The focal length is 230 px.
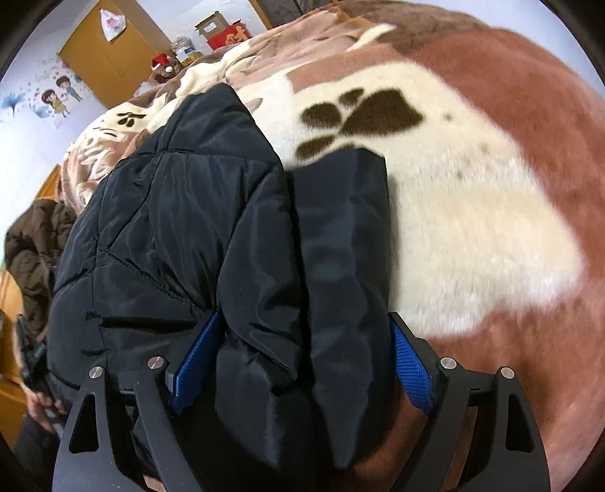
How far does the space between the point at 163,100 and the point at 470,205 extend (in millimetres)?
980

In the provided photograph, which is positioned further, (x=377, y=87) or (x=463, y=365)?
(x=377, y=87)

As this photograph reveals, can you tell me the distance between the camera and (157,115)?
47.6 centimetres

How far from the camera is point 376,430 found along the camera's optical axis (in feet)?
0.243

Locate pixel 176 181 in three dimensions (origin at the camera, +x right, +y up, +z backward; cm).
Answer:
(-7.4, 4.3, -11.9)

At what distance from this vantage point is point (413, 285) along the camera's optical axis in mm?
105

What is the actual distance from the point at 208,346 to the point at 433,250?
11.4cm

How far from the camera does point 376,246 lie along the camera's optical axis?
10.0 cm

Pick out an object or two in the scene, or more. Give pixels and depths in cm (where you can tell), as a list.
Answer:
- wooden door (110, 56)
- blanket (472, 208): 9.5 cm
- brown coat (30, 242)

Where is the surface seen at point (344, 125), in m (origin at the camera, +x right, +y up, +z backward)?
(0.037, 0.109, -0.175)

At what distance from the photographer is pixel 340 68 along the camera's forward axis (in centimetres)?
21.5

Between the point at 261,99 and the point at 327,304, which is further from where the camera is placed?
the point at 261,99

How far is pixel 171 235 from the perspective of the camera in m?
0.113

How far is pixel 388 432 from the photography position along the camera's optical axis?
0.269 ft

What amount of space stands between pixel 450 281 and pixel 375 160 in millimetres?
75

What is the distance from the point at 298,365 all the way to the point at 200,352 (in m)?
0.040

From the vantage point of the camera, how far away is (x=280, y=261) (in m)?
0.099

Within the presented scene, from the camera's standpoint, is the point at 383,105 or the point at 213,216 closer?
the point at 213,216
